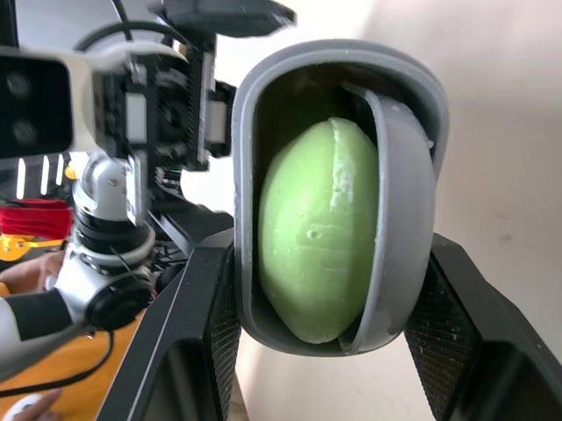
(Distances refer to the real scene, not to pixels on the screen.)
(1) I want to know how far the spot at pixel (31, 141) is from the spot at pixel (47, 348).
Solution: around 23.1 cm
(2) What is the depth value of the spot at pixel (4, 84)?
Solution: around 13.2 cm
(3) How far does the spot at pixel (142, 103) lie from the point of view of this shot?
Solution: around 15.1 cm
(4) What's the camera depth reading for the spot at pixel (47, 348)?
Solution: around 29.2 cm
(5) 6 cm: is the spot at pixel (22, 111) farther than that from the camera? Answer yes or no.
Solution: yes
